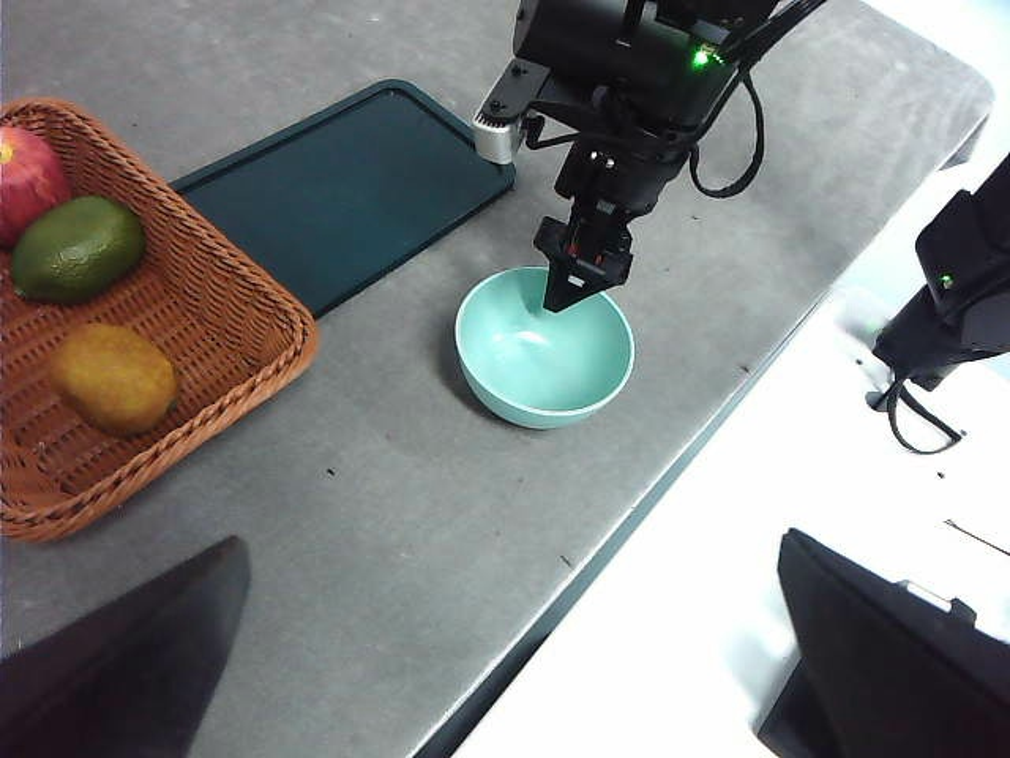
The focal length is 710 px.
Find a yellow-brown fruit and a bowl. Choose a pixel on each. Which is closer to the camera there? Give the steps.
Yellow-brown fruit: pixel (111, 378), depth ≈ 40.1 cm
Bowl: pixel (545, 356), depth ≈ 51.8 cm
Compare the depths: 40.1 < 51.8
Closer to the camera: yellow-brown fruit
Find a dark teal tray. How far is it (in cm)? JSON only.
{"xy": [340, 180], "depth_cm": 58.1}
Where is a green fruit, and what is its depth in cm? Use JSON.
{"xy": [78, 247], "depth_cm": 44.1}
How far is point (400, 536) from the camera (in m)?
0.43
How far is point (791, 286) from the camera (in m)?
0.61
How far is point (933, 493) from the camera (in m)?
0.52
